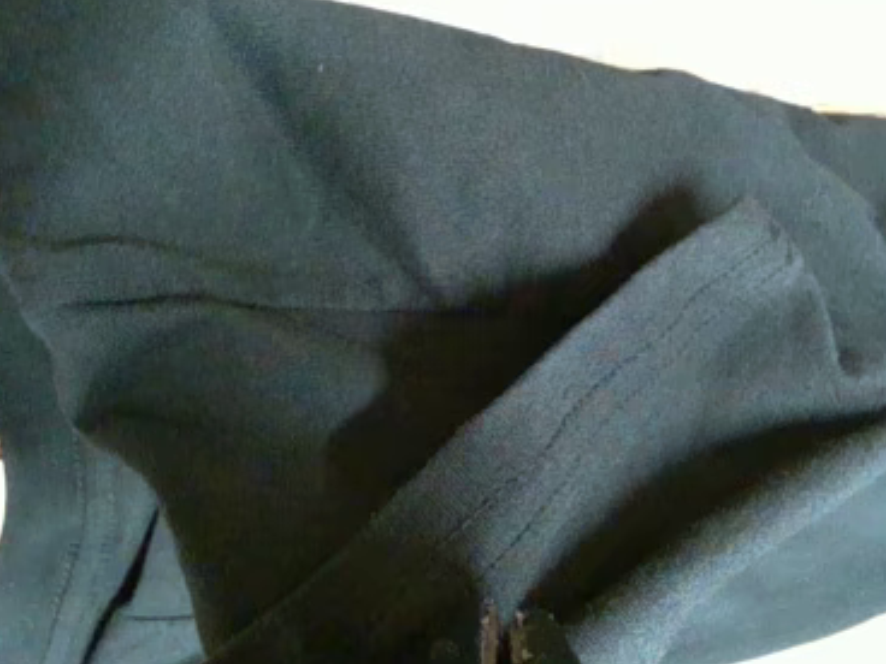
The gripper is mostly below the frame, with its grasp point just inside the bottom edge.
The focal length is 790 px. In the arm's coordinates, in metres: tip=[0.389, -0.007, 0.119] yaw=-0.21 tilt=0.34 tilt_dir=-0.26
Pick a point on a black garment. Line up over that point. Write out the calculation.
Black garment: pixel (384, 229)
Going straight down, the gripper lands at: (345, 294)
Error right in the image ≈ 0.011 m
Error up in the image ≈ 0.015 m
Image right, in the arm's axes = (cos(yaw), sin(yaw)) = (cos(-0.21), sin(-0.21)) = (0.978, -0.208)
Image up, in the arm's axes = (-sin(yaw), cos(yaw)) = (0.208, 0.978)
Move = error right * image right + error up * image up = 0.011 * (0.978, -0.208) + 0.015 * (0.208, 0.978) = (0.014, 0.012) m
Target = tip + move = (0.389, -0.007) + (0.014, 0.012) = (0.403, 0.005) m
Length of the move = sqrt(0.014^2 + 0.012^2) = 0.018 m
Lined up before moving (within 0.02 m)? 0.018 < 0.02, so yes
